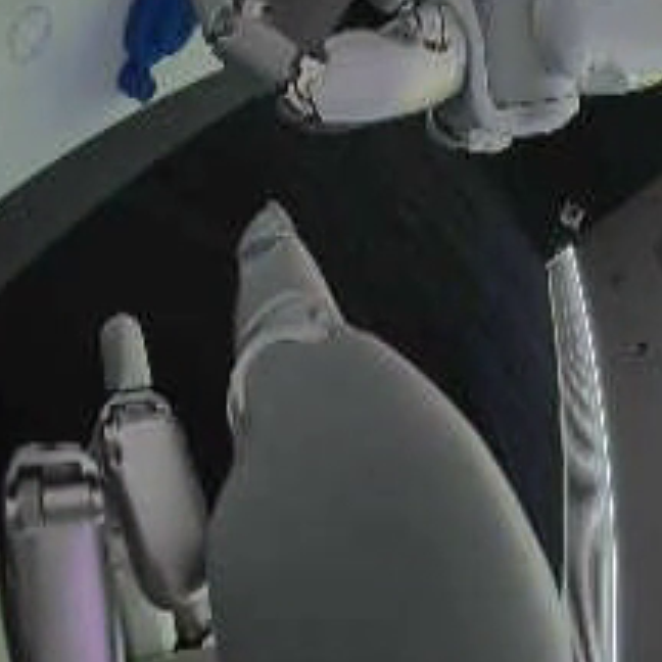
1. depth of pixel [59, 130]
0.204 m
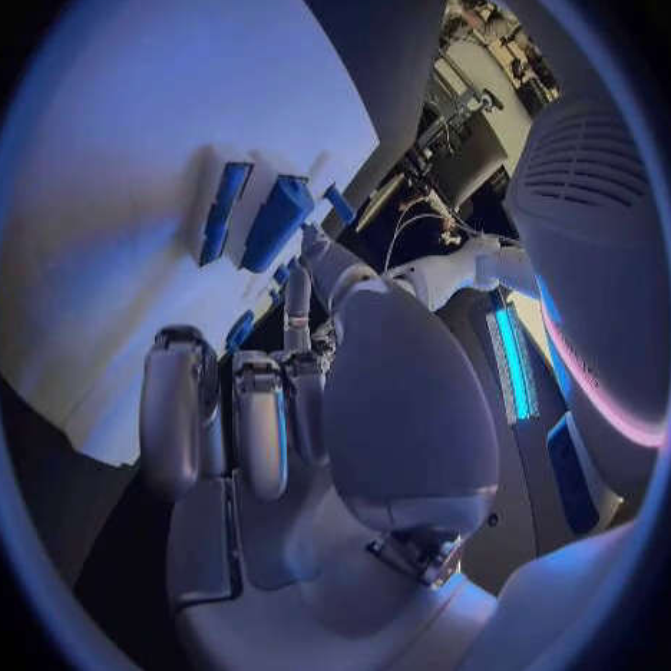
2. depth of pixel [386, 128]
0.214 m
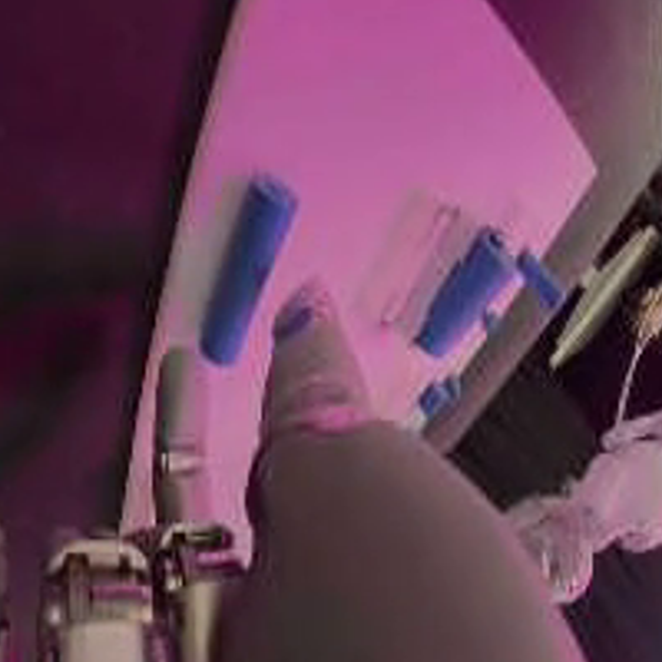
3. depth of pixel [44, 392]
0.113 m
